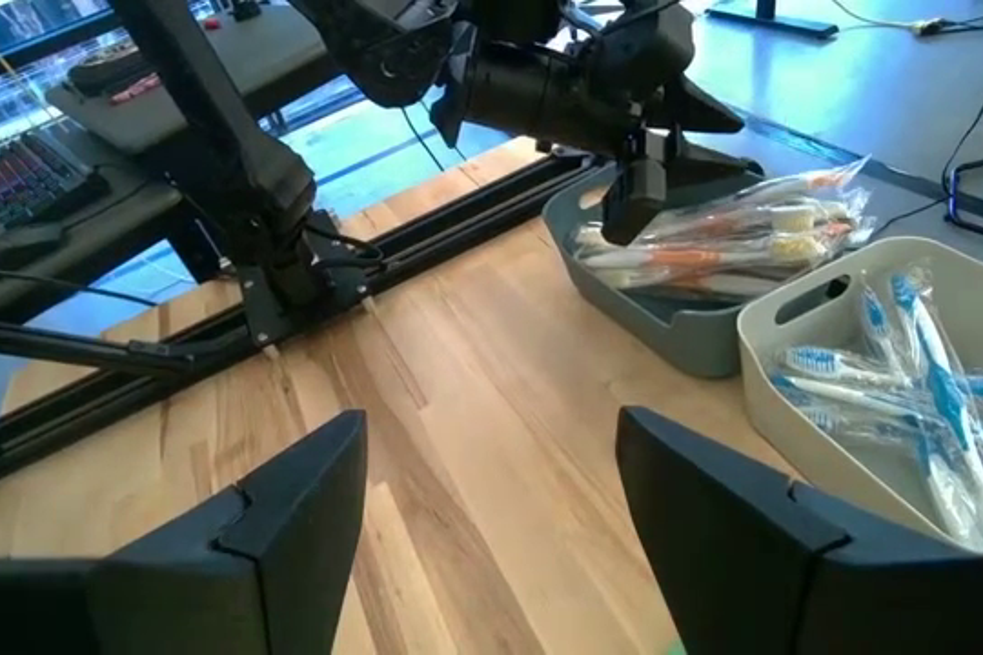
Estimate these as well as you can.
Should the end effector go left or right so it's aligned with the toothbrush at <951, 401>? right
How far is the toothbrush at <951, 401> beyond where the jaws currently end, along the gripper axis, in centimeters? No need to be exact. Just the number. 17
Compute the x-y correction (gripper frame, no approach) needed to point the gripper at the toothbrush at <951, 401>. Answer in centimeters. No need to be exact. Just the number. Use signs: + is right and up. 24, -8
